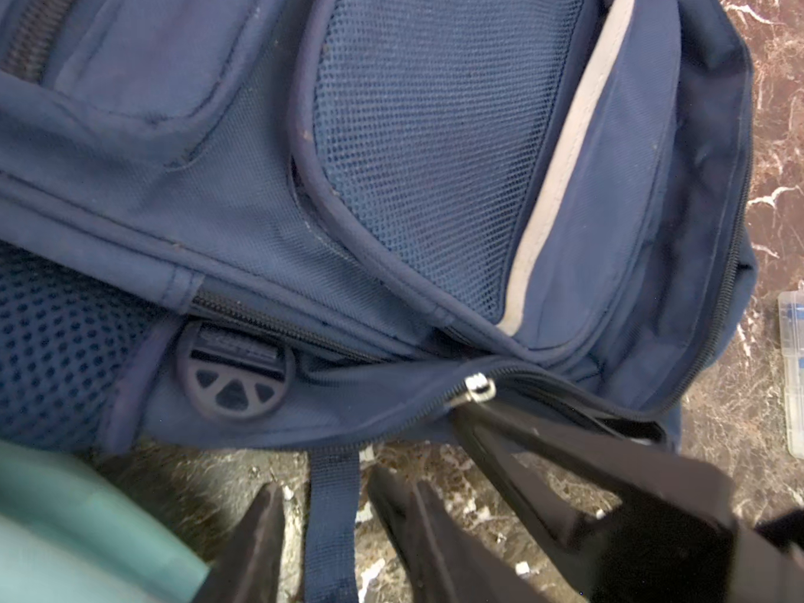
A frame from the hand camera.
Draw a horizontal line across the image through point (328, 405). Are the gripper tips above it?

no

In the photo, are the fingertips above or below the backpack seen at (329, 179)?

below

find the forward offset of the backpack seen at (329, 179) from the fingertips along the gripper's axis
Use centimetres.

3.8 centimetres

